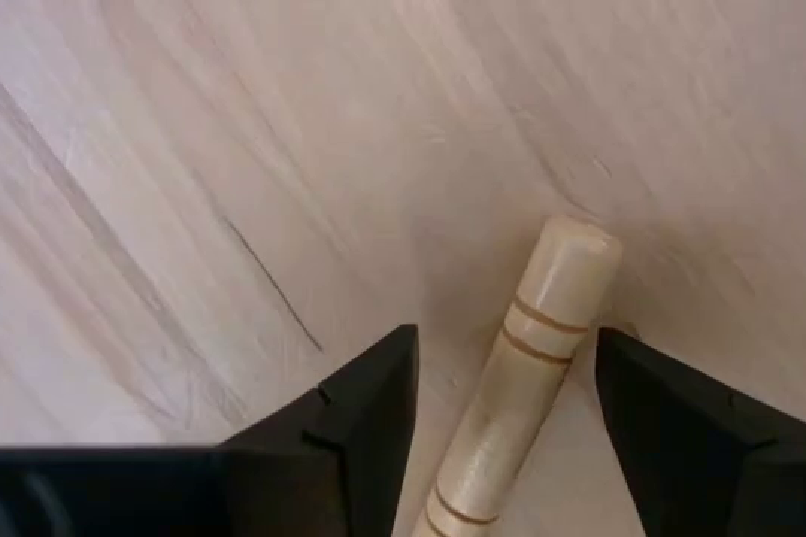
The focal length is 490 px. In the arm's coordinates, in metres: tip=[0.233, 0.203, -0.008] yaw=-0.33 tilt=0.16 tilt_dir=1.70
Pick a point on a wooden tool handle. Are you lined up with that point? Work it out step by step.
Wooden tool handle: at (576, 255)
Going straight down, the gripper lands at: (514, 348)
Offset right in the picture ≈ 0.011 m
Offset up in the picture ≈ 0.023 m
Picture right, in the arm's axes = (cos(yaw), sin(yaw)) = (cos(-0.33), sin(-0.33)) = (0.946, -0.324)
Picture up, in the arm's axes = (-sin(yaw), cos(yaw)) = (0.324, 0.946)
Move = offset right · picture right + offset up · picture up = 0.011 · (0.946, -0.324) + 0.023 · (0.324, 0.946) = (0.018, 0.018) m
Goal = tip + move = (0.233, 0.203) + (0.018, 0.018) = (0.251, 0.221) m
Length of the move = √(0.018² + 0.018²) = 0.025 m
Lined up (within 0.02 m)? 0.025 ≥ 0.02, so no
